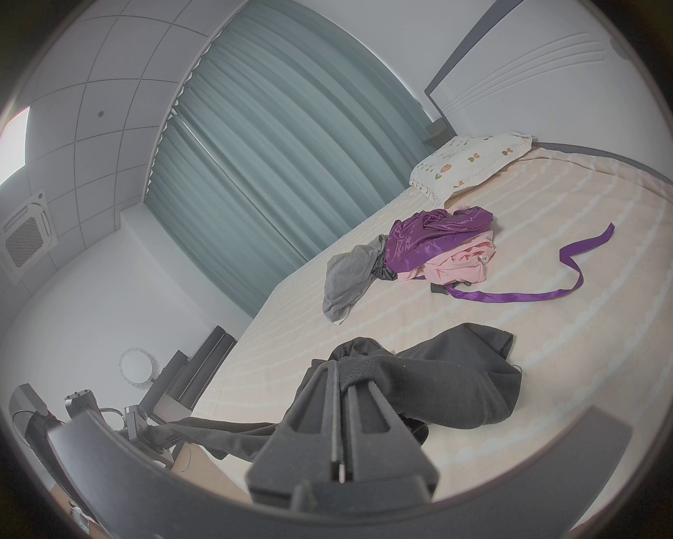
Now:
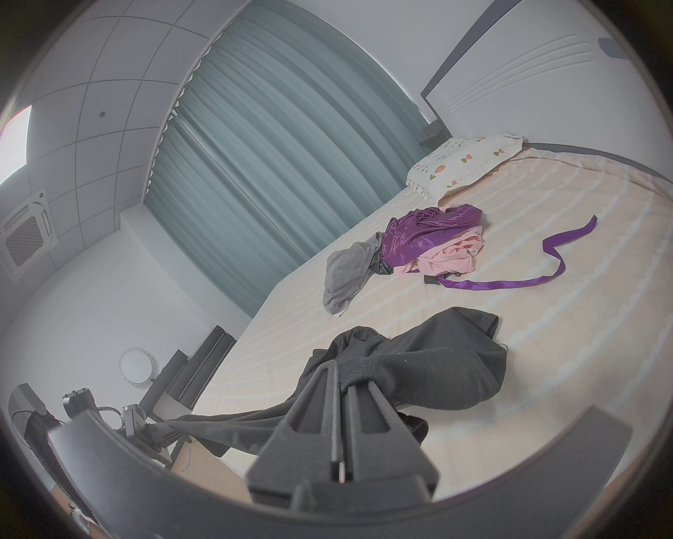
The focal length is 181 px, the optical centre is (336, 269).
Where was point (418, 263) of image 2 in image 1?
[424, 270]
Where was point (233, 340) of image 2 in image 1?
[234, 341]
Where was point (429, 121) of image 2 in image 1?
[433, 119]
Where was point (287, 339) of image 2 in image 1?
[285, 345]
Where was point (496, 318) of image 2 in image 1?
[511, 336]
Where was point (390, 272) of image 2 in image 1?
[394, 277]
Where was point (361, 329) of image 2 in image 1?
[362, 340]
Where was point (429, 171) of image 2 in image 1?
[434, 170]
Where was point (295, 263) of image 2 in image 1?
[295, 264]
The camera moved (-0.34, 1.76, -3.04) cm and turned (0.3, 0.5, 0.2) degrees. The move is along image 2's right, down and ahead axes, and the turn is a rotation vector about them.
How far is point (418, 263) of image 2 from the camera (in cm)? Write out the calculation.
Same point in image 1: (424, 270)
Lens distortion: small
With the camera's turn undone = (424, 270) rotated by (-0.3, -0.5, -0.2) degrees = (422, 271)
Parallax in y = 271 - 263 = 8 px, too small to triangulate
Depth by eye ≈ 42.9 cm
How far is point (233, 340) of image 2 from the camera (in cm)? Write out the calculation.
Same point in image 1: (234, 341)
Lens distortion: too large to triangulate
Depth by eye ≈ 241.3 cm
